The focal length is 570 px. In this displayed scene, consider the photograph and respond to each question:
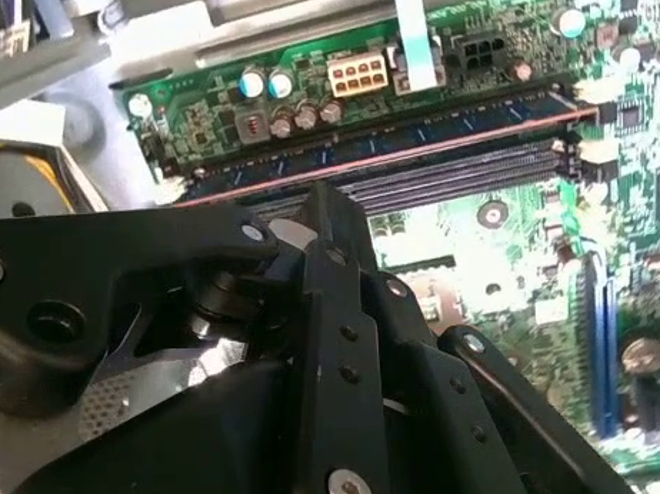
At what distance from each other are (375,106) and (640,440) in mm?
212

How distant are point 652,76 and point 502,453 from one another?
169 mm

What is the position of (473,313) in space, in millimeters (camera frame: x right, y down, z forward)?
(61, 28, 244)

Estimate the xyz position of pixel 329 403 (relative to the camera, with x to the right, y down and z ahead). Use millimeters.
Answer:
(0, 20, 74)

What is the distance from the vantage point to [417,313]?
12.1 centimetres

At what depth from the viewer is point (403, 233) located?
22.6 centimetres

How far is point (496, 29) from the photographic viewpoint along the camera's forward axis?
0.188 metres

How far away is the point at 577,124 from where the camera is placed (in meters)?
0.193

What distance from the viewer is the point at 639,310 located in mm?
243

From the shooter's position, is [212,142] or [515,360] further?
[515,360]

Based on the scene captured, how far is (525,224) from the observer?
0.224m

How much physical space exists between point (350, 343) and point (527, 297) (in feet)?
0.559

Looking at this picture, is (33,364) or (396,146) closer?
(33,364)

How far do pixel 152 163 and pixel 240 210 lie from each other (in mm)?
109

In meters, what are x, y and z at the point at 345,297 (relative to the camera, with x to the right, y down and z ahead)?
(0.003, 0.009, 0.104)

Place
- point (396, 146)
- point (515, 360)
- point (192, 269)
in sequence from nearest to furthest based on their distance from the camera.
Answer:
point (192, 269)
point (396, 146)
point (515, 360)

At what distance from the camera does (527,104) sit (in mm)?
182

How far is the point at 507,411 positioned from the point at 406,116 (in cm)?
12.2

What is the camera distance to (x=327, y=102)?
192 millimetres

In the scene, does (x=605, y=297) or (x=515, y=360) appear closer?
(x=605, y=297)

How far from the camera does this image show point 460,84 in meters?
0.197

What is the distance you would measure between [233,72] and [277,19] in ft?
0.081

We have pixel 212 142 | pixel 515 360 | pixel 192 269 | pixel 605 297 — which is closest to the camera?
pixel 192 269
